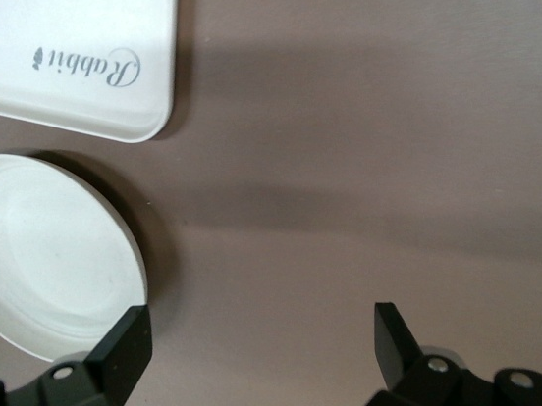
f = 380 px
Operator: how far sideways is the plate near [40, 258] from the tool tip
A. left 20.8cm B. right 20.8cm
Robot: A
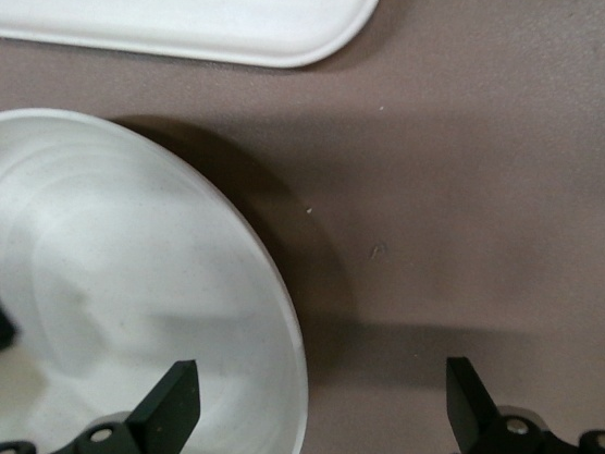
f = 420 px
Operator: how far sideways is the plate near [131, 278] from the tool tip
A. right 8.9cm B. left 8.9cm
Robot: B
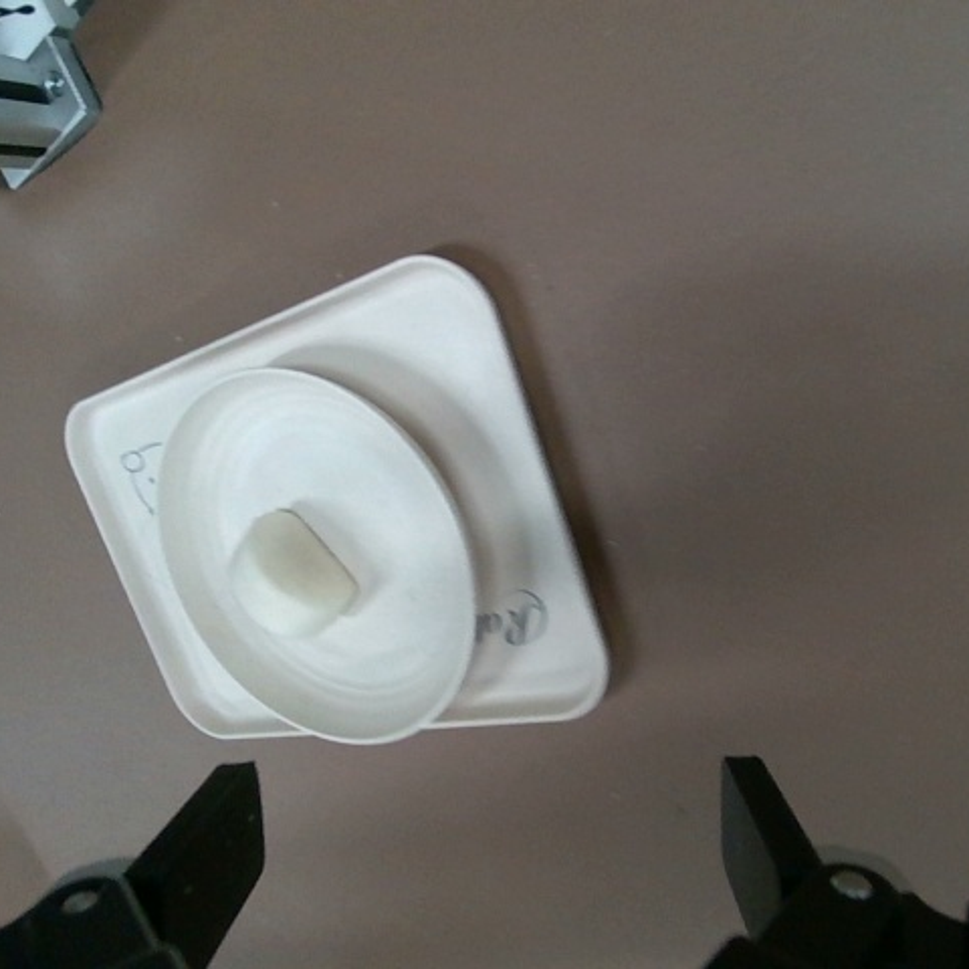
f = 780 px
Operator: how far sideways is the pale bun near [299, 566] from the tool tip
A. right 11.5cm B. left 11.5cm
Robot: B
